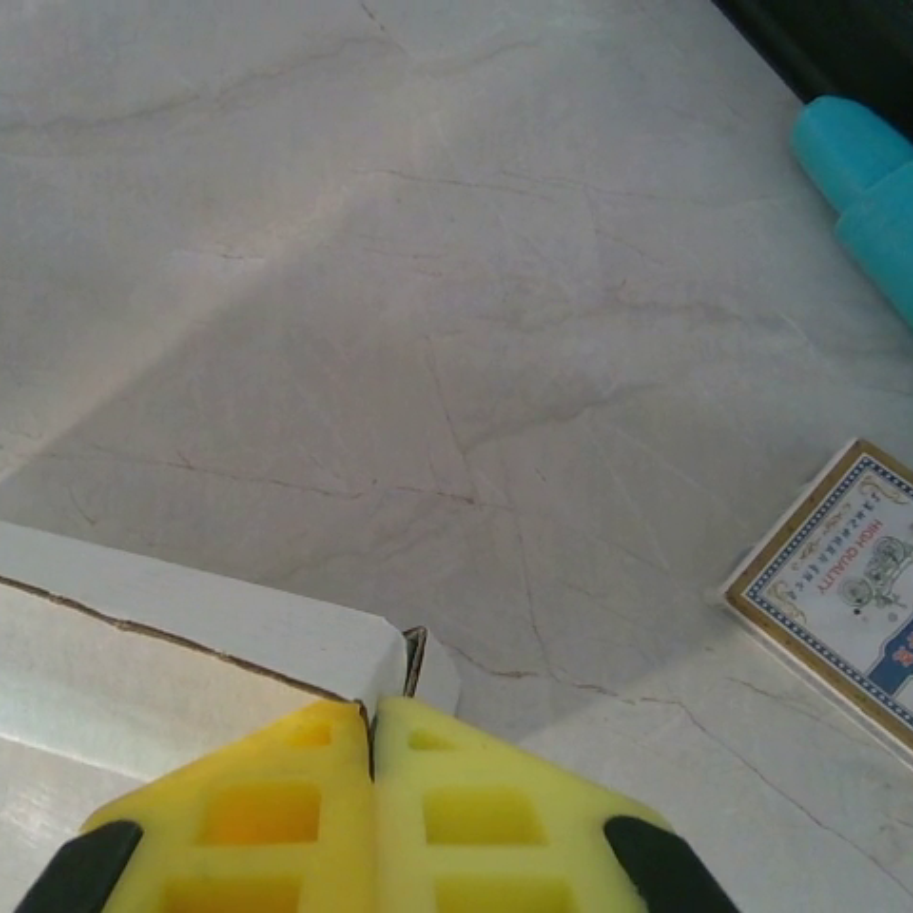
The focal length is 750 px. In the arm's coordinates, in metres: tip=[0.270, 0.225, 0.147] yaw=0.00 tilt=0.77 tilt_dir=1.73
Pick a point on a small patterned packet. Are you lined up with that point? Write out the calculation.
Small patterned packet: at (881, 609)
Where the gripper would land if it went straight down: (442, 710)
Offset right in the image ≈ 0.115 m
Offset up in the image ≈ 0.024 m
Image right, in the arm's axes = (cos(yaw), sin(yaw)) = (cos(0.00), sin(0.00)) = (1.000, 0.000)
Image up, in the arm's axes = (-sin(yaw), cos(yaw)) = (0.000, 1.000)
Move = offset right × image right + offset up × image up = 0.115 × (1.000, 0.000) + 0.024 × (0.000, 1.000) = (0.115, 0.024) m
New position = tip + move = (0.270, 0.225) + (0.115, 0.024) = (0.385, 0.249) m
Distance to move = √(0.115² + 0.024²) = 0.117 m
Lined up (within 0.02 m)? 0.117 ≥ 0.02, so no
